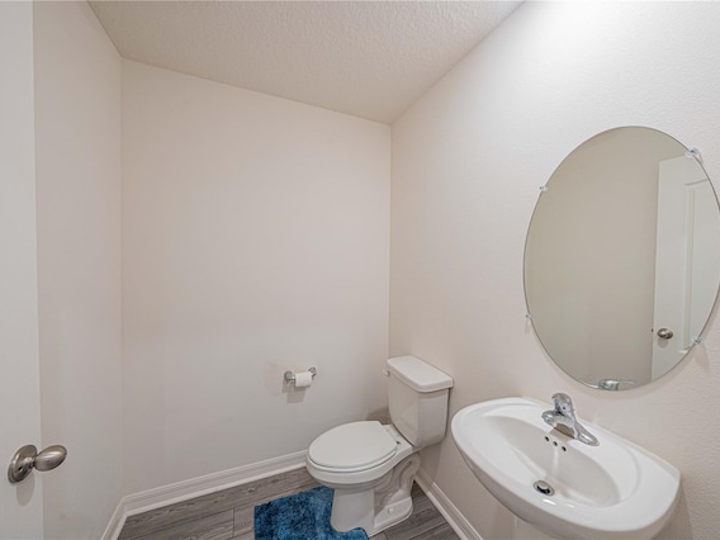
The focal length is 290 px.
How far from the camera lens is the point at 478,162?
1.37 m

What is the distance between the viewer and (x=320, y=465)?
4.55ft

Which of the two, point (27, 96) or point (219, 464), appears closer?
point (27, 96)

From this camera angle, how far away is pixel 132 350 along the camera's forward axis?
1.59 m

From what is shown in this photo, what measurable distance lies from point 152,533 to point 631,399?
2.20 metres

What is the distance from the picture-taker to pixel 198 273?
170 centimetres

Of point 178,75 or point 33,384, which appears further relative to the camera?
point 178,75

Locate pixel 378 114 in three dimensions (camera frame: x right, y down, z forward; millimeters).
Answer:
(136, -1097, 2016)

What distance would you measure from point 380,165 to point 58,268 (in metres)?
1.82

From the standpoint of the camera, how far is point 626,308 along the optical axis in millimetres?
898

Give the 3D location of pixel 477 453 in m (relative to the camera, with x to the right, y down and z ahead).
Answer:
(0.36, 0.55, 0.85)

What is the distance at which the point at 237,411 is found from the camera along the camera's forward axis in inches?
71.1

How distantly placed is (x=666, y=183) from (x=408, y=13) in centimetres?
115

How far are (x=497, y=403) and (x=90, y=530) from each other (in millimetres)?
1804

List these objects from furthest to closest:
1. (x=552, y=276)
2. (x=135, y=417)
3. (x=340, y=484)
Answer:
(x=135, y=417) → (x=340, y=484) → (x=552, y=276)

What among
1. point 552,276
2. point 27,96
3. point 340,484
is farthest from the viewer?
point 340,484

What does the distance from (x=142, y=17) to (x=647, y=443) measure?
2.45 meters

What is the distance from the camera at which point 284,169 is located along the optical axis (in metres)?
1.86

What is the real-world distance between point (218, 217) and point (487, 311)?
1572 mm

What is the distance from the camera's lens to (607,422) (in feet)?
2.92

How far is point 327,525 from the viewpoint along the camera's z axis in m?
1.50

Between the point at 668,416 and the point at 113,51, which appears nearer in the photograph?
the point at 668,416

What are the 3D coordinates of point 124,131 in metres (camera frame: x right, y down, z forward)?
(-1.23, -0.73, 1.55)
